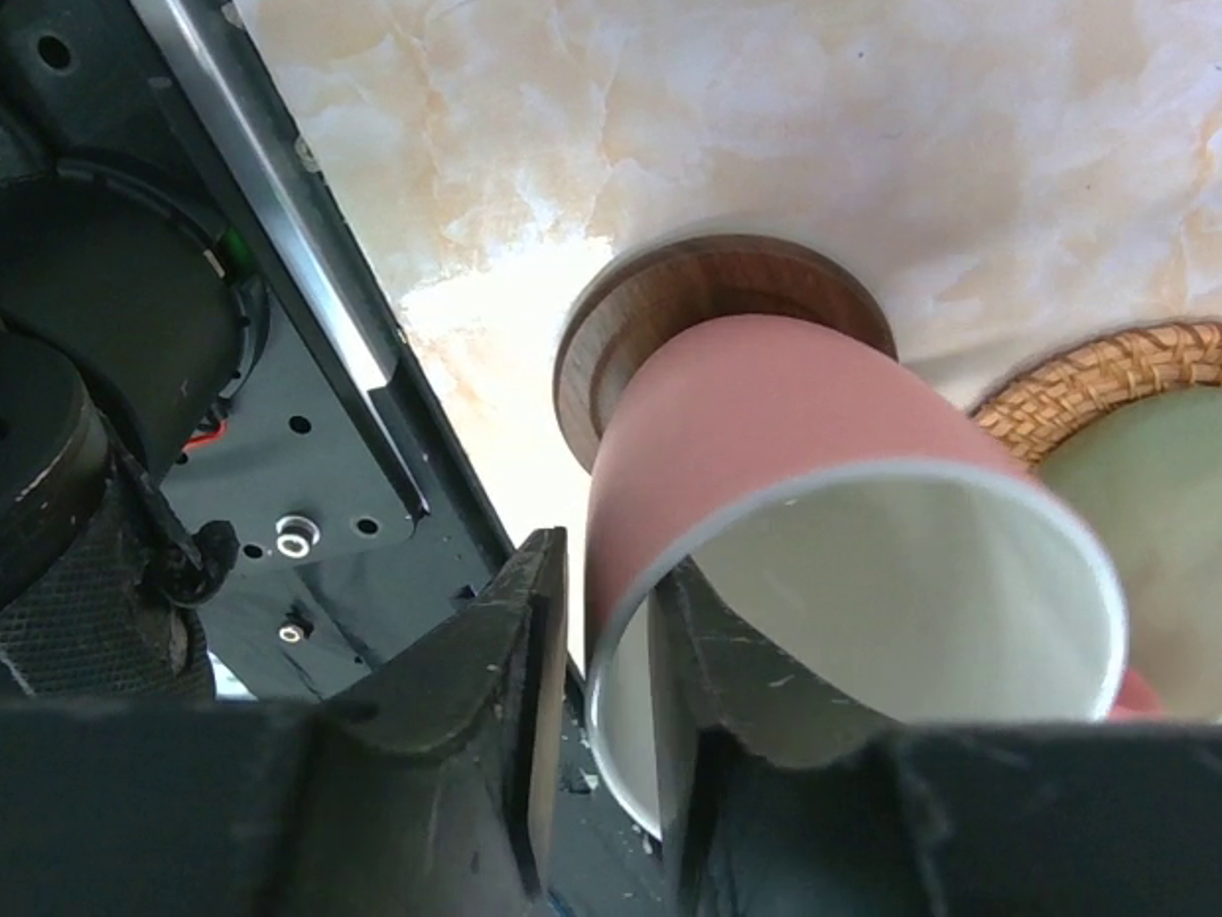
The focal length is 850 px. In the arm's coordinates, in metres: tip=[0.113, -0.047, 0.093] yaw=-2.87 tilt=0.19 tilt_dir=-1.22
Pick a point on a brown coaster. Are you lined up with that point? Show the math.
Brown coaster: at (710, 277)
Spot straight below the gripper: (604, 319)
Offset right in the picture ≈ 0.025 m
Offset up in the picture ≈ 0.013 m
Picture right, in the arm's axes = (cos(yaw), sin(yaw)) = (cos(-2.87), sin(-2.87)) = (-0.963, -0.268)
Picture up, in the arm's axes = (-sin(yaw), cos(yaw)) = (0.268, -0.963)
Move = offset right × picture right + offset up × picture up = 0.025 × (-0.963, -0.268) + 0.013 × (0.268, -0.963) = (-0.021, -0.019) m
Goal = tip + move = (0.113, -0.047) + (-0.021, -0.019) = (0.092, -0.066) m
Length of the move = √((-0.021)² + (-0.019)²) = 0.028 m
Lined up (within 0.02 m)? 0.028 ≥ 0.02, so no
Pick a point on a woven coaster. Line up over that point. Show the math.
Woven coaster: at (1128, 365)
Spot straight below the gripper: (604, 319)
Offset right in the picture ≈ 0.133 m
Offset up in the picture ≈ -0.010 m
Picture right, in the arm's axes = (cos(yaw), sin(yaw)) = (cos(-2.87), sin(-2.87)) = (-0.963, -0.268)
Picture up, in the arm's axes = (-sin(yaw), cos(yaw)) = (0.268, -0.963)
Move = offset right × picture right + offset up × picture up = 0.133 × (-0.963, -0.268) + (-0.010) × (0.268, -0.963) = (-0.131, -0.026) m
Goal = tip + move = (0.113, -0.047) + (-0.131, -0.026) = (-0.018, -0.073) m
Length of the move = √((-0.131)² + (-0.026)²) = 0.134 m
Lined up before the move (within 0.02 m)? 0.134 ≥ 0.02, so no
